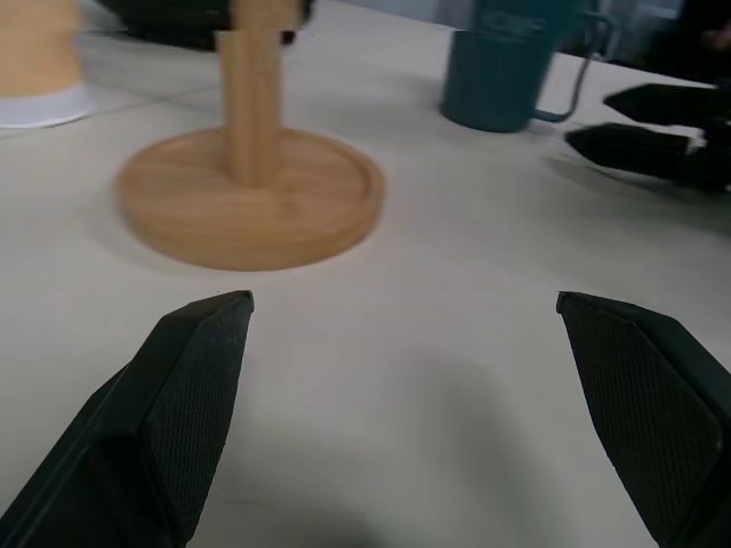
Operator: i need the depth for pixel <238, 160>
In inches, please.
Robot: 8.1 inches
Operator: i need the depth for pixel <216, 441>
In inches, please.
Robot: 3.2 inches
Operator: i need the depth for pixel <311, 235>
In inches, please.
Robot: 7.3 inches
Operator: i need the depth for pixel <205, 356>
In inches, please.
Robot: 3.0 inches
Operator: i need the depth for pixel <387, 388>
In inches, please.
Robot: 5.4 inches
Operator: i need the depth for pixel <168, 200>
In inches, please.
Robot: 7.7 inches
